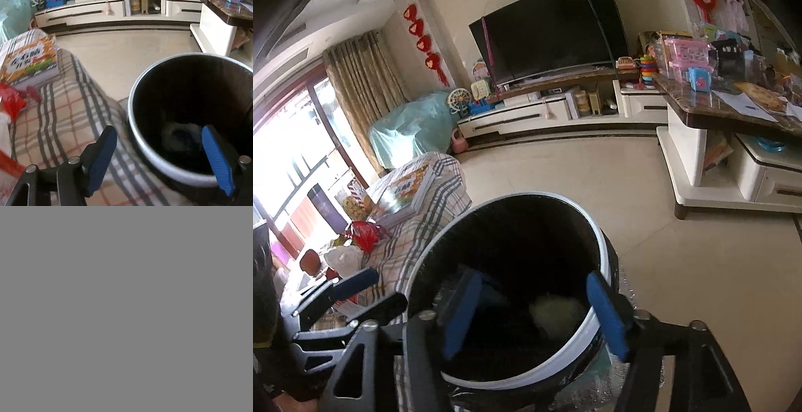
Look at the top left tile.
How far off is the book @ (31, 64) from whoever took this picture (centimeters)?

28.5 centimeters.

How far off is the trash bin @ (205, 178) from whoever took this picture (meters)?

0.114 meters.

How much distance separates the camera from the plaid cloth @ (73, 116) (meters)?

0.203 meters.

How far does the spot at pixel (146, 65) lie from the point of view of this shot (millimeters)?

1135 millimeters.

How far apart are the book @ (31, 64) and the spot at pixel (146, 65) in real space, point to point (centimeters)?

93.7 centimeters.

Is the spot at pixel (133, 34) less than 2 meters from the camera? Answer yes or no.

Yes.

